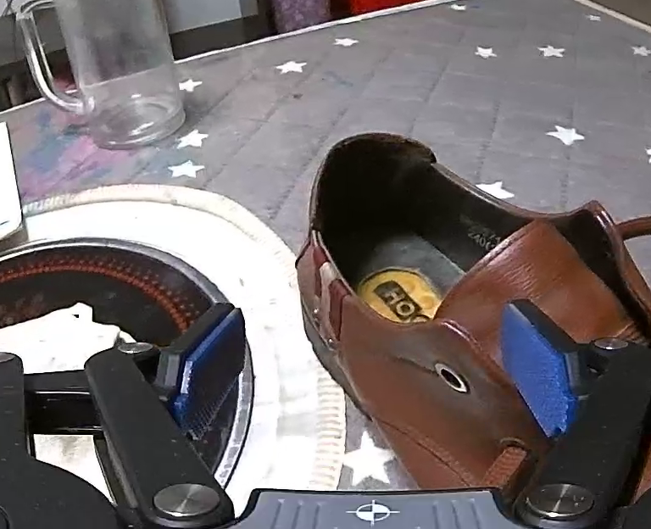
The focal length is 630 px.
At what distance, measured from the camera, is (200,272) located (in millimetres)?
323

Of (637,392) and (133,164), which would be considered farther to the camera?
(133,164)

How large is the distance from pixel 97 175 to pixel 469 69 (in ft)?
0.94

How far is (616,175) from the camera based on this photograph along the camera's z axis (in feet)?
1.14

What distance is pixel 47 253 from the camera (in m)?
0.35

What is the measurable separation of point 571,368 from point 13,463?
8.3cm

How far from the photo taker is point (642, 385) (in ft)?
0.28

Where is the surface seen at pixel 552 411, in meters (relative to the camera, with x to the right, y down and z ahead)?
(0.038, 0.026, 0.101)

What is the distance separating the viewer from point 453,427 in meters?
0.17

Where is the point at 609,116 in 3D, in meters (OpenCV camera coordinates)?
(0.197, -0.098, 0.399)

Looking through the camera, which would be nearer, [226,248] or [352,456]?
[352,456]

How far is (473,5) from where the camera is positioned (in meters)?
0.58

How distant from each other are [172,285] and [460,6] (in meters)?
0.43

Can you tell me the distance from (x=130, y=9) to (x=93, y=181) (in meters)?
0.12

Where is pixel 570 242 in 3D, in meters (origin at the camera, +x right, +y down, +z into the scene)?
(0.074, -0.005, 0.182)

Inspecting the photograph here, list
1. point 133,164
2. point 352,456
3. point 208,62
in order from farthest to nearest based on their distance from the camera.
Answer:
1. point 208,62
2. point 133,164
3. point 352,456

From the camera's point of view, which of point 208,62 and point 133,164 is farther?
point 208,62

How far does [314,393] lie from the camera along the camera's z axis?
0.26m

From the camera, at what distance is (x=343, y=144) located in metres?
0.24

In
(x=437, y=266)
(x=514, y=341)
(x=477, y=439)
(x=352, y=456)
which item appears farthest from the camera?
(x=437, y=266)

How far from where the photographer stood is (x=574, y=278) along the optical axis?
17.6cm

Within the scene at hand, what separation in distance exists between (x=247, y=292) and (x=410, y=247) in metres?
0.09
